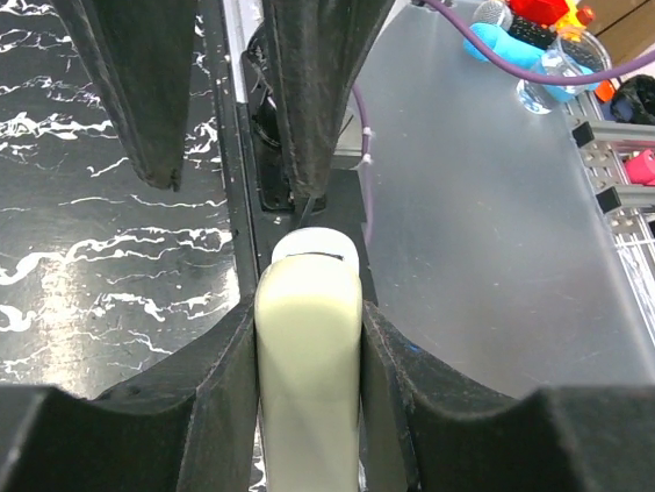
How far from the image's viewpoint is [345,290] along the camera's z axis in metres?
0.114

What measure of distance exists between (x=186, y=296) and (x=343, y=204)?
0.194m

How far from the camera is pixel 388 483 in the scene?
88 millimetres

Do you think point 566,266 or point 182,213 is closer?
point 182,213

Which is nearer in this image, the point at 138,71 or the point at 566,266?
the point at 138,71

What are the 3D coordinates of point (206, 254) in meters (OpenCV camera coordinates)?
(-0.114, 0.008, 0.424)

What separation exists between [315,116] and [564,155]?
26.54 inches

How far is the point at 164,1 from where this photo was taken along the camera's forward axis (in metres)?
0.111

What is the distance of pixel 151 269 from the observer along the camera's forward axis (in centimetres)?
40.1

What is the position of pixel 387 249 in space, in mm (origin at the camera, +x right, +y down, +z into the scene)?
(65, 4, 498)

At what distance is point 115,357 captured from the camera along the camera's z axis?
36.6 centimetres

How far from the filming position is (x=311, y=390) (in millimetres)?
120

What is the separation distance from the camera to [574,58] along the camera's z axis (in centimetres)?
64.9

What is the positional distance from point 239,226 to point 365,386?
0.345 metres

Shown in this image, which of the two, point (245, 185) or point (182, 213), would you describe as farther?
point (245, 185)

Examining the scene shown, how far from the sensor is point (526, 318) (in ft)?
1.745

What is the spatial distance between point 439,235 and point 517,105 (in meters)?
0.274
